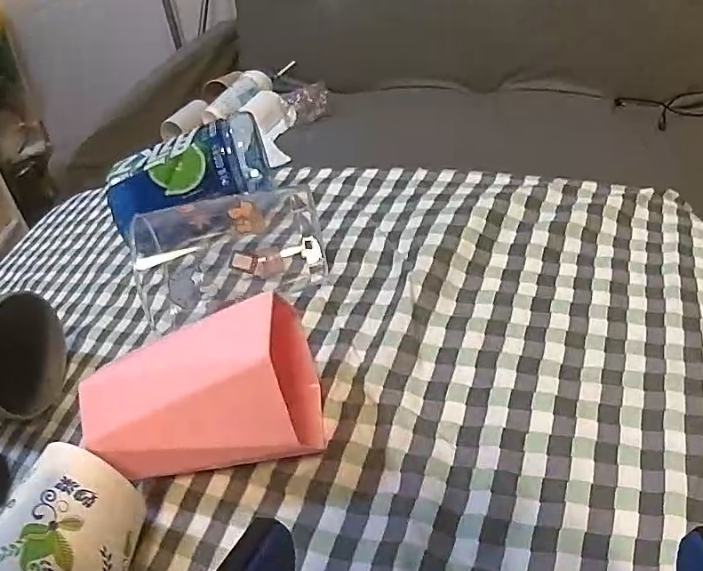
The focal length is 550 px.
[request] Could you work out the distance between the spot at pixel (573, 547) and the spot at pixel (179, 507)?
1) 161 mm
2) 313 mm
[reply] 1
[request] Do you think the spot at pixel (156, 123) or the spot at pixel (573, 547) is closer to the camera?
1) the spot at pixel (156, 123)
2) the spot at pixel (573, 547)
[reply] 2
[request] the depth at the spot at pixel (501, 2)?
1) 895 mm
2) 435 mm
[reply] 1
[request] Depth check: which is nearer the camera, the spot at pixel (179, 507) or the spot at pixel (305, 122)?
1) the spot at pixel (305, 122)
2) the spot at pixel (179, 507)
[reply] 2
